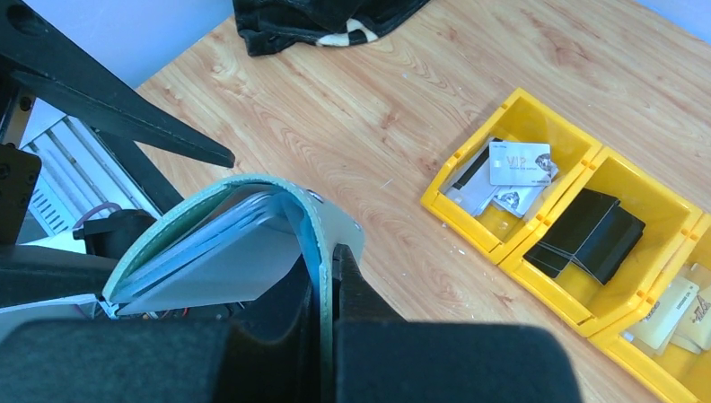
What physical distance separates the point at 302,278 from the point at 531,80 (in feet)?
1.88

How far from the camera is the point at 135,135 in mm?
148

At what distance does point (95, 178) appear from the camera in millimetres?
543

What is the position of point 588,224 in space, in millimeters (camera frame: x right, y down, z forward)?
(272, 27, 456)

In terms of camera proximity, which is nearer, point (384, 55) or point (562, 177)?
point (562, 177)

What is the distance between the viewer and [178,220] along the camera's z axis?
0.363 ft

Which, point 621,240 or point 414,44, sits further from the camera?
point 414,44

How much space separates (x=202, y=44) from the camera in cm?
61.1

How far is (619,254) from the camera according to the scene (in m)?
0.46

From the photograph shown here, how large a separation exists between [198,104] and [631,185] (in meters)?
0.58

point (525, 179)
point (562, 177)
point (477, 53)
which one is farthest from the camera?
point (477, 53)

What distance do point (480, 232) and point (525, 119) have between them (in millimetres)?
161

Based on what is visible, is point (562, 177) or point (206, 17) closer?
point (562, 177)

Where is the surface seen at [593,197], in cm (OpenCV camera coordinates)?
(28.9, -0.5, 47.2)

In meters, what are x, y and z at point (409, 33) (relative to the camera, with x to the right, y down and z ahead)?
(0.084, -0.261, 0.603)

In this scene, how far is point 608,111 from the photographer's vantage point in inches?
21.64

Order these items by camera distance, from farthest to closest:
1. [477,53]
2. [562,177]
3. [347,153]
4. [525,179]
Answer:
[477,53] > [347,153] > [525,179] > [562,177]

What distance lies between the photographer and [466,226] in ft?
1.52

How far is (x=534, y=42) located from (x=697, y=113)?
23.9 centimetres

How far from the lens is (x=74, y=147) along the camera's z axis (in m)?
0.56

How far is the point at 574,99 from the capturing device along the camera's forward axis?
558 mm

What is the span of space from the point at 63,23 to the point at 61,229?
10.69 inches

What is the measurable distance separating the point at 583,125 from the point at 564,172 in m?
0.10
